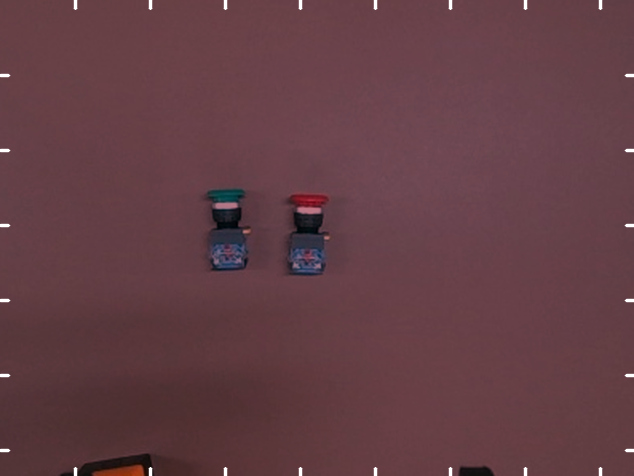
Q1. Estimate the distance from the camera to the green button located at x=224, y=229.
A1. 60.3cm

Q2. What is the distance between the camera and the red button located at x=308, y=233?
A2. 60.7cm

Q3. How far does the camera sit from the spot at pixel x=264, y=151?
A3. 62.6cm

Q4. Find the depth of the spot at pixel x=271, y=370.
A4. 63.8cm

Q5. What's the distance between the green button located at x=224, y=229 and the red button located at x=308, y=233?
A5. 8.2cm

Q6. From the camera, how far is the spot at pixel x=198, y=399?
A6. 63.9cm

